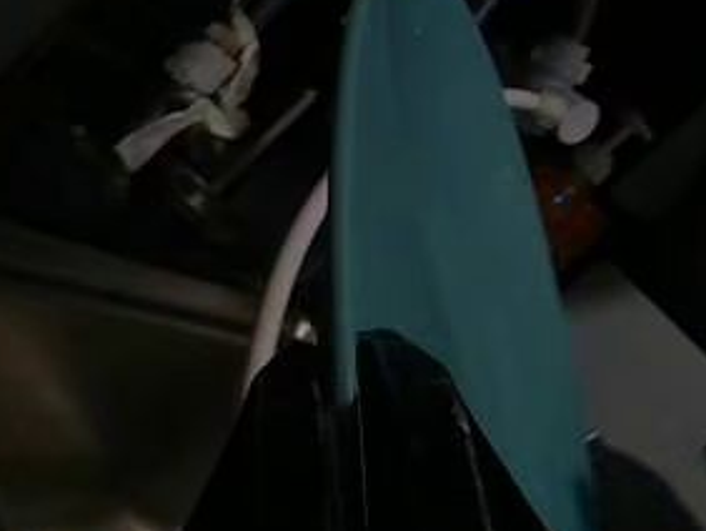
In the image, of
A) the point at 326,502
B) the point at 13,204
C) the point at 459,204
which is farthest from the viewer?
the point at 13,204

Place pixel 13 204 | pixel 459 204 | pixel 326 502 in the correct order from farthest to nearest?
pixel 13 204
pixel 459 204
pixel 326 502

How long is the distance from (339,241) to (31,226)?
0.397 metres

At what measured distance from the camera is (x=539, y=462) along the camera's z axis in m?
0.244

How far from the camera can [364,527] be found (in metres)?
0.083

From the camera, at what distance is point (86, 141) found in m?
0.536

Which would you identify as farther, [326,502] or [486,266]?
[486,266]

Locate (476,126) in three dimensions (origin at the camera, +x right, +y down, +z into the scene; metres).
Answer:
(0.027, -0.031, 0.229)

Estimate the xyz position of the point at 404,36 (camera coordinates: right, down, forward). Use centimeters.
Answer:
(1.0, -4.4, 19.6)

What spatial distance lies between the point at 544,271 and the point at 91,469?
15.29 inches

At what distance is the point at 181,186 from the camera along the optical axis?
59.5cm

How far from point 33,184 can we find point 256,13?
14.3 centimetres

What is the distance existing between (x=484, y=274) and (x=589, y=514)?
0.072 metres

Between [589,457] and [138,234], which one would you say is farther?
[138,234]

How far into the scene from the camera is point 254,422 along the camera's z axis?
8.9 centimetres

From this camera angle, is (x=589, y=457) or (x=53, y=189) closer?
(x=589, y=457)

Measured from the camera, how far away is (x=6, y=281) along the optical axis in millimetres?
460

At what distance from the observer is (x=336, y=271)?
0.367 feet

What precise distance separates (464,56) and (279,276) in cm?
20.3

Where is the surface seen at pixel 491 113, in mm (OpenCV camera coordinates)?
(32, -35, 235)

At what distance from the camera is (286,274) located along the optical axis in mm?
412

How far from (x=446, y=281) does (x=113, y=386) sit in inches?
14.87

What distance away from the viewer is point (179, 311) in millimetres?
575
